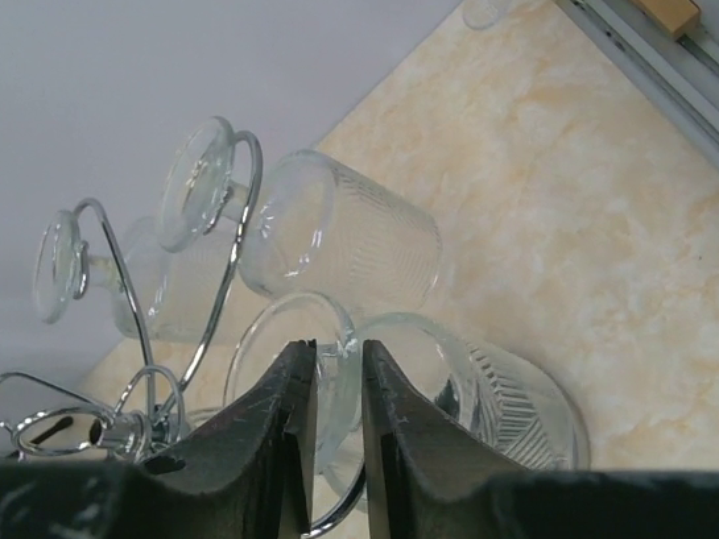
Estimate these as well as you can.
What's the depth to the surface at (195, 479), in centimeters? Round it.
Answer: 7 cm, roughly.
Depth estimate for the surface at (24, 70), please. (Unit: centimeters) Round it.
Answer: Around 51 cm.
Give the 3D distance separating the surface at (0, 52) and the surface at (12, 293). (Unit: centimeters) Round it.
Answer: About 35 cm, straight-line.
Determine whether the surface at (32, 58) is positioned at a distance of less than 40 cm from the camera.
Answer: no
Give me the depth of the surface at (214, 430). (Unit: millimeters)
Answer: About 87 mm.
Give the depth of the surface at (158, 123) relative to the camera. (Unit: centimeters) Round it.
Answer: Maybe 60 cm.
